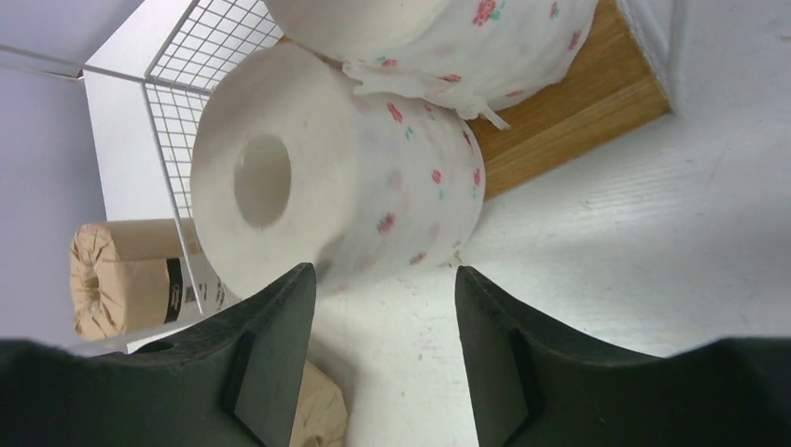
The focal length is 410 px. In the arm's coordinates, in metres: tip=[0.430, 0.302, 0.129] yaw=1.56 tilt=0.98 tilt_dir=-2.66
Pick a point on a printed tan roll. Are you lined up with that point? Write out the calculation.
Printed tan roll: pixel (132, 291)
Where the gripper would land if lowered vertically: (498, 244)
Gap right in the picture ≈ -0.238 m
Gap up in the picture ≈ -0.041 m
Picture right, in the arm's axes = (cos(yaw), sin(yaw)) = (cos(1.56), sin(1.56)) = (0.011, 1.000)
Picture up, in the arm's axes = (-sin(yaw), cos(yaw)) = (-1.000, 0.011)
Move = gap right * picture right + gap up * picture up = -0.238 * (0.011, 1.000) + (-0.041) * (-1.000, 0.011) = (0.038, -0.238) m
New position = tip + move = (0.430, 0.302) + (0.038, -0.238) = (0.468, 0.064) m
Distance to move = sqrt(0.038^2 + (-0.238)^2) = 0.241 m
Lined up (within 0.02 m)? 0.241 >= 0.02, so no
